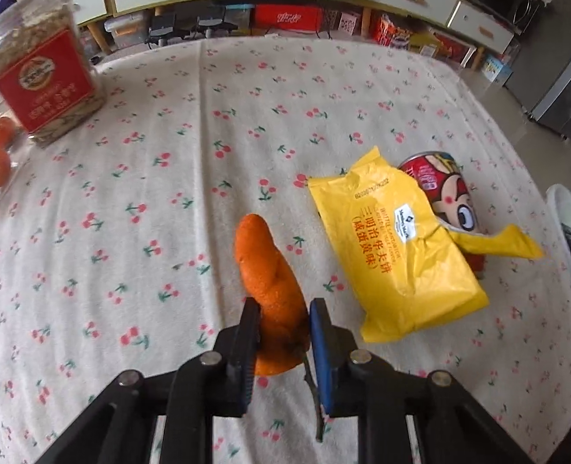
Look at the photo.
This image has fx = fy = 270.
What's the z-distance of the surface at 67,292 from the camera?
13.2 cm

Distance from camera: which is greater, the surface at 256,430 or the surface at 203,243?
the surface at 203,243

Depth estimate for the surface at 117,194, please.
16.4 cm

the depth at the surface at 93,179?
16.7 cm

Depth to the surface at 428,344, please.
15.0 cm

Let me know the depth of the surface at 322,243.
17.1 cm

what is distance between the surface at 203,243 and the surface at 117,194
7.7 cm

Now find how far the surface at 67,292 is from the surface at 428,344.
24.1 cm

